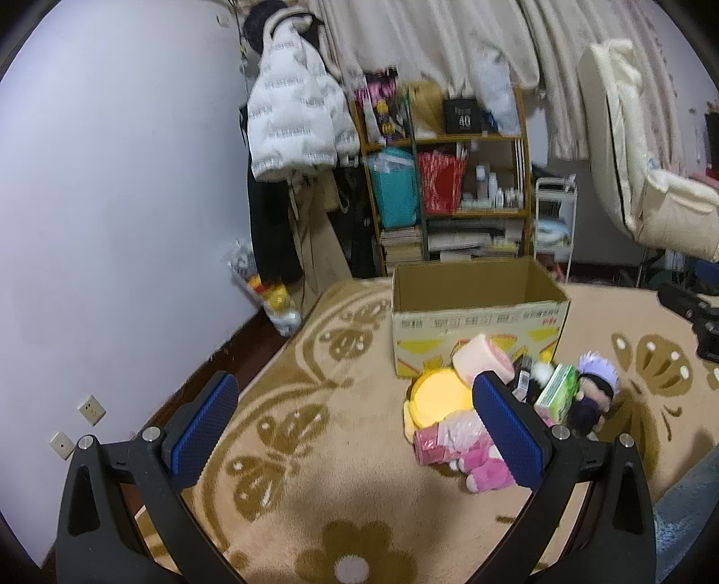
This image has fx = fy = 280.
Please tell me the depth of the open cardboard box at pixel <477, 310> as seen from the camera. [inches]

In camera coordinates, the open cardboard box at pixel <477, 310> has a depth of 12 inches.

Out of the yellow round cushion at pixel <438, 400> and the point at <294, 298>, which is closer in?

Of the yellow round cushion at pixel <438, 400> and the point at <294, 298>, the shallower in depth is the yellow round cushion at pixel <438, 400>.

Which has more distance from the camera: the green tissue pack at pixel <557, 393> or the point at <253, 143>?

Depth comparison of the point at <253, 143> and the green tissue pack at pixel <557, 393>: the farther is the point at <253, 143>.

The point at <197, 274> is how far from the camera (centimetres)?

The depth of the point at <197, 274> is 103 centimetres.

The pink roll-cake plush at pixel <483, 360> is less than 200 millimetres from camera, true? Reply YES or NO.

NO

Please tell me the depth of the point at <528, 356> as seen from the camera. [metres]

The point at <528, 356> has a depth from the camera of 0.33 metres.

